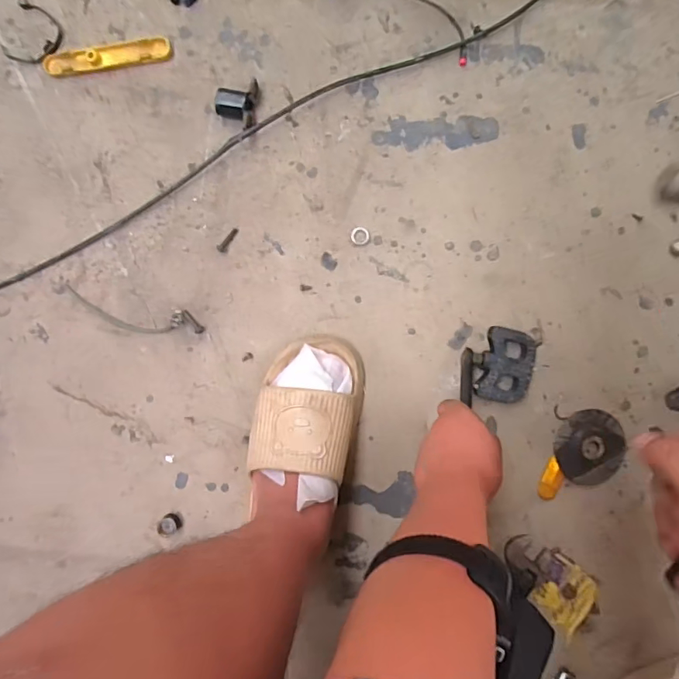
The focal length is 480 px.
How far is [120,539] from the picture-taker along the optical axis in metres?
0.595

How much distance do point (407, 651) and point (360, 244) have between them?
443mm

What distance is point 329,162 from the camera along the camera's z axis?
1.913ft

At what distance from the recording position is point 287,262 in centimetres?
58.5

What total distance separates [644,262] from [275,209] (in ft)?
1.464

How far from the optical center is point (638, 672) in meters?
0.588

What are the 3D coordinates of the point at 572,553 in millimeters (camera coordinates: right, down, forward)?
(287, 263, 596)

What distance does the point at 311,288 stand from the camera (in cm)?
58.5

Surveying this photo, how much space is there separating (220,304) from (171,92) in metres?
0.262

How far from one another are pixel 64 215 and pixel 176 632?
0.538 metres

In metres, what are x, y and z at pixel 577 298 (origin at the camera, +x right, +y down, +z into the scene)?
(0.285, -0.050, 0.579)

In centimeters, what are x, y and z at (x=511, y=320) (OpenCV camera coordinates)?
(20.7, -2.3, 58.3)

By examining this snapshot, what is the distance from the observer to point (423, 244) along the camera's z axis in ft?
1.912

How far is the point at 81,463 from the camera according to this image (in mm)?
591

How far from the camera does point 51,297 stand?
1.964ft

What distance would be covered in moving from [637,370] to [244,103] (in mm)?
564

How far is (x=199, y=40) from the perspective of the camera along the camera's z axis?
58.5cm

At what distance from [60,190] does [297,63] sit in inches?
12.83
